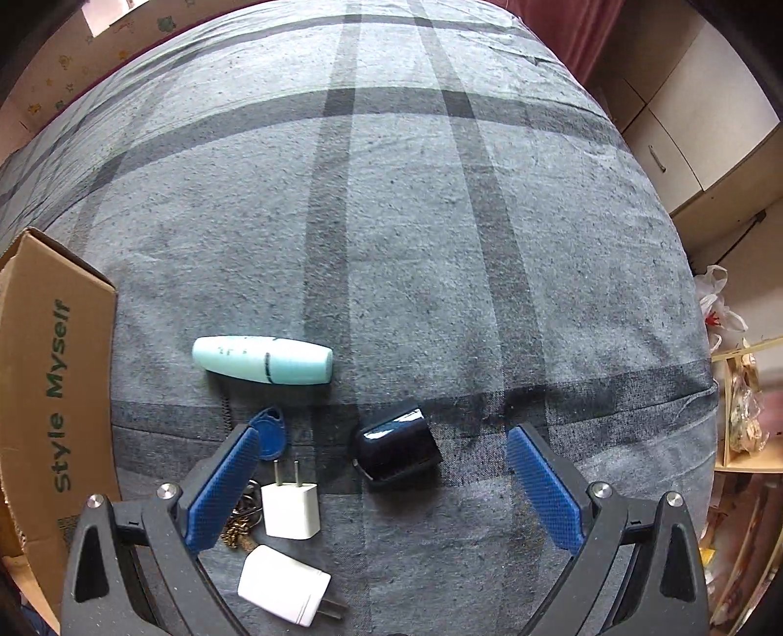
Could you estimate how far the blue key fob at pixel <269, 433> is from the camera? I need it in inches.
6
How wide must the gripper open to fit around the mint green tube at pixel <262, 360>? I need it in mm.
25
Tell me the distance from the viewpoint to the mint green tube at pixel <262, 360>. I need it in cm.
15
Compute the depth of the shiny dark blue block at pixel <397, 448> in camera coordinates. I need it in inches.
5
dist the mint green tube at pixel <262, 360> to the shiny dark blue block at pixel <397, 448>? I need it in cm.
8
